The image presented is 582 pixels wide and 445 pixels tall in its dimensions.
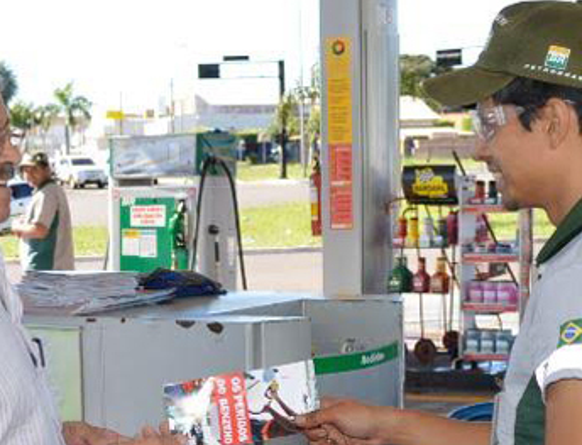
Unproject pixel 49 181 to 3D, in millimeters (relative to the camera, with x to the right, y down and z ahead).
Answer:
(-2258, -381, 11811)

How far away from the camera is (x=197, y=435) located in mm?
2602

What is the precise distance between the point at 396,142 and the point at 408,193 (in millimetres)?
1051

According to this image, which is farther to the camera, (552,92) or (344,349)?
(344,349)

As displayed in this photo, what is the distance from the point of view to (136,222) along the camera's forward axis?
39.5ft

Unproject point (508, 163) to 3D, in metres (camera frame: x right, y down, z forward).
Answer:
(0.37, -0.10, 2.16)

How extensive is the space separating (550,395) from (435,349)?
9967 millimetres

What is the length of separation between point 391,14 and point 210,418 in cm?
663

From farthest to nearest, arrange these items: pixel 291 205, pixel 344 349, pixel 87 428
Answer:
pixel 291 205 > pixel 344 349 > pixel 87 428

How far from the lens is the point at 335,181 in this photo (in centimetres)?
903

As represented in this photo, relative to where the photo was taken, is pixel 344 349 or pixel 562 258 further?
pixel 344 349

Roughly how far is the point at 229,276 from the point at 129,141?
1622mm

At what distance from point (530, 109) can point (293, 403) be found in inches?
38.9

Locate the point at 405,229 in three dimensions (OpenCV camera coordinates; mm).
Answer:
(894, 54, 9977)

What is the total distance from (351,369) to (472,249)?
7.34 metres

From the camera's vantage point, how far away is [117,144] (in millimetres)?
12192

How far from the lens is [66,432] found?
2.99m

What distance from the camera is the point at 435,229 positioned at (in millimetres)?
11148

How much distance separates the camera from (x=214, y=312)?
3.95m

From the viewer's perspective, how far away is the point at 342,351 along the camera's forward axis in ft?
13.6

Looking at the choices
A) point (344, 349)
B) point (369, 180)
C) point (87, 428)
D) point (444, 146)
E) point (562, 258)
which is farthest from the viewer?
point (444, 146)

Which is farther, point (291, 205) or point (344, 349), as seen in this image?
point (291, 205)

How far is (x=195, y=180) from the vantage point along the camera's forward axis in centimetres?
1174
